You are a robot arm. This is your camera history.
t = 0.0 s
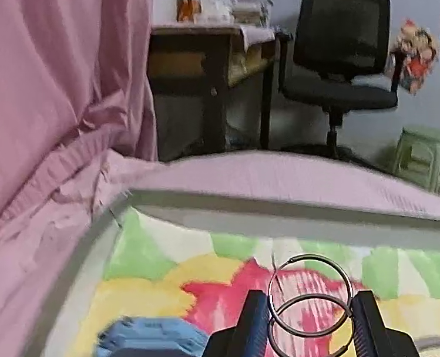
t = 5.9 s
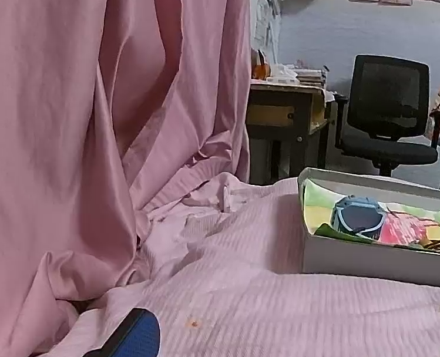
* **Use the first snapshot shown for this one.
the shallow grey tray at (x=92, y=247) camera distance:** 0.234 metres
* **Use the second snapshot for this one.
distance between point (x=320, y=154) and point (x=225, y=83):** 1.286 metres
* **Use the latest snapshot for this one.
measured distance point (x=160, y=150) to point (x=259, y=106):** 0.462 metres
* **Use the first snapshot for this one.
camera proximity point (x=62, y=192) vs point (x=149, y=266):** point (x=149, y=266)
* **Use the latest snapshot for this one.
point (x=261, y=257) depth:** 0.313 metres
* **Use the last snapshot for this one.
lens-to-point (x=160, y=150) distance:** 0.808 metres
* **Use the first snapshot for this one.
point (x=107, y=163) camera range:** 0.677 metres
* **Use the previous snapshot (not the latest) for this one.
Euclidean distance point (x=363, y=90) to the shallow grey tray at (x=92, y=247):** 1.486 metres
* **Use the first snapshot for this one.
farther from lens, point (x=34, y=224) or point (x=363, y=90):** point (x=363, y=90)
